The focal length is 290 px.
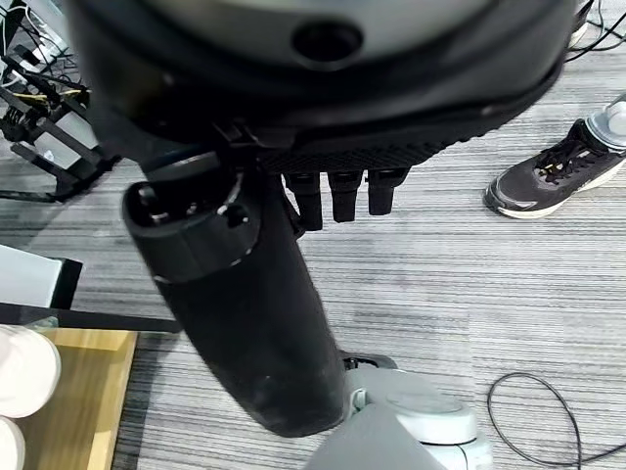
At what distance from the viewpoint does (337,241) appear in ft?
2.059

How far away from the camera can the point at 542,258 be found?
0.543 metres

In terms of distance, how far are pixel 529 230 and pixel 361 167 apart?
62.7 centimetres

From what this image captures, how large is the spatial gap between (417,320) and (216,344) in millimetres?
539

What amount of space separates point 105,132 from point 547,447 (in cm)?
67.5

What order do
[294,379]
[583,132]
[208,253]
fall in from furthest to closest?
[583,132] > [294,379] > [208,253]

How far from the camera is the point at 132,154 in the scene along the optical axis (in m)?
0.062

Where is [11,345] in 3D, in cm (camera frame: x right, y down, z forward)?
(-33.7, 11.4, 32.5)

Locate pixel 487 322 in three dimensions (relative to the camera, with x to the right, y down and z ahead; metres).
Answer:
(0.314, 0.143, 0.530)

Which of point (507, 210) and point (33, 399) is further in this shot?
point (507, 210)

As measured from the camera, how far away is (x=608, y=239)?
53.0 centimetres

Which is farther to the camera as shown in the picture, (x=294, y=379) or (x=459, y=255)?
(x=459, y=255)

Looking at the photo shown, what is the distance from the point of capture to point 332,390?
0.322 ft

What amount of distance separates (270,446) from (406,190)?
1.870 feet

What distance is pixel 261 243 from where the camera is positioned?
69 mm

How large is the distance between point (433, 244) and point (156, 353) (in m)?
0.628

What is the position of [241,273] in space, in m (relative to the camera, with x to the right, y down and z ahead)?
(-0.016, 0.007, 0.067)

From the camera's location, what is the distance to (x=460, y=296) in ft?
1.811

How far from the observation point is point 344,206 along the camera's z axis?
149 millimetres

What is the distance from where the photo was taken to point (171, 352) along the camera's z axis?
63.0 centimetres

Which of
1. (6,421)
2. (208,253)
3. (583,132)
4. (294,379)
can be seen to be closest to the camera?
(208,253)

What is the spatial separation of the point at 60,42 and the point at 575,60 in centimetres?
139.6

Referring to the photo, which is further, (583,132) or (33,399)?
(583,132)
